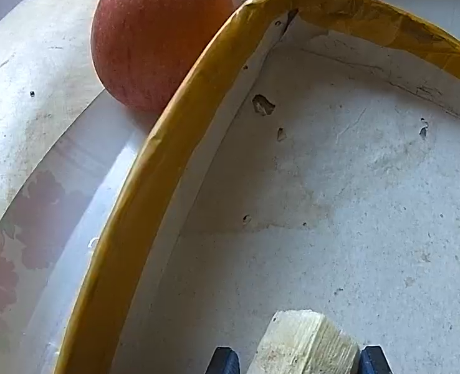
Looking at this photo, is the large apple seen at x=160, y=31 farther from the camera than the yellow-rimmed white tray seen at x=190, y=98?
Yep.

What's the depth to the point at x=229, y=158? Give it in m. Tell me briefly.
Its depth is about 0.161m.

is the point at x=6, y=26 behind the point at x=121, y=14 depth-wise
Yep.

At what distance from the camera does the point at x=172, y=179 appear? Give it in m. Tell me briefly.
I'd say 0.124m.

